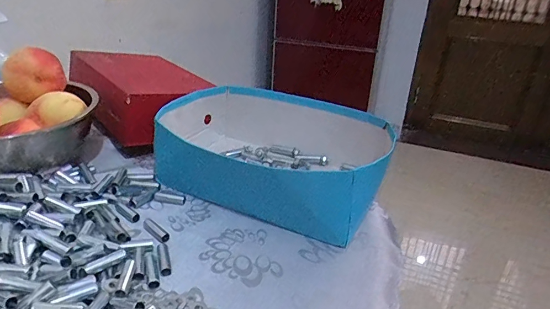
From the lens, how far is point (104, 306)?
345mm

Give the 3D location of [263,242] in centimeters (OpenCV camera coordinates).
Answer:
(-1.4, 10.0, 45.4)

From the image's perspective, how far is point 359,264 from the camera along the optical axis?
1.431 ft

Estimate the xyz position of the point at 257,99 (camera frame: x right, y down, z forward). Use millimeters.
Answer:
(-29, -91, 654)

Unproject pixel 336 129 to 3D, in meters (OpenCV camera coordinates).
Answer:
(0.096, -0.039, 0.626)

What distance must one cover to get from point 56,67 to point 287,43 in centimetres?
147.4

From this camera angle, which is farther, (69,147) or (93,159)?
(93,159)

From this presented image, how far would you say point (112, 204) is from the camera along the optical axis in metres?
0.496

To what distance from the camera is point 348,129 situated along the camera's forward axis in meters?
0.613

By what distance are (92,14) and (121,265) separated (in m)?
1.017

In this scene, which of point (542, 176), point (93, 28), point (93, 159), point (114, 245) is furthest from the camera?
point (542, 176)

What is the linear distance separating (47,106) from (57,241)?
234 mm

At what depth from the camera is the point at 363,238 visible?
0.472 meters

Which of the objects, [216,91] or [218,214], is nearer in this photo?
[218,214]

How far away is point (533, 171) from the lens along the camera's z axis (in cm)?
227.0

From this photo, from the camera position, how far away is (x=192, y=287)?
0.387 metres

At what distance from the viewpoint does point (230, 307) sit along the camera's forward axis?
1.213 feet

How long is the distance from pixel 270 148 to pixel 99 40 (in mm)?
849

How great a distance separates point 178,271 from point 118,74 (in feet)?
1.280

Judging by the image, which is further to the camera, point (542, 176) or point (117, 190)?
point (542, 176)

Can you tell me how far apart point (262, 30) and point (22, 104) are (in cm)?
146.8

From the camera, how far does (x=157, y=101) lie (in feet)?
1.873

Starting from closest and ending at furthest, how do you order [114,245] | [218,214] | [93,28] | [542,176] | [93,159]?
[114,245]
[218,214]
[93,159]
[93,28]
[542,176]
